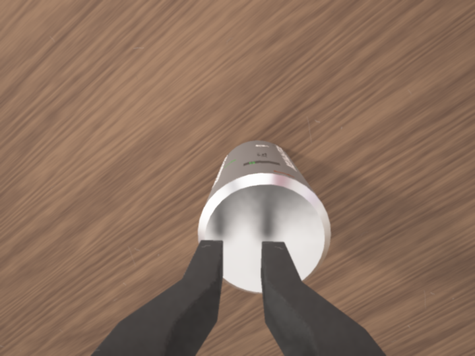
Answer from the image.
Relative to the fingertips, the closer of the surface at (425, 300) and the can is the can.
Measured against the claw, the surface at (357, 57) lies right.
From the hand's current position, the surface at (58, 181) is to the left.
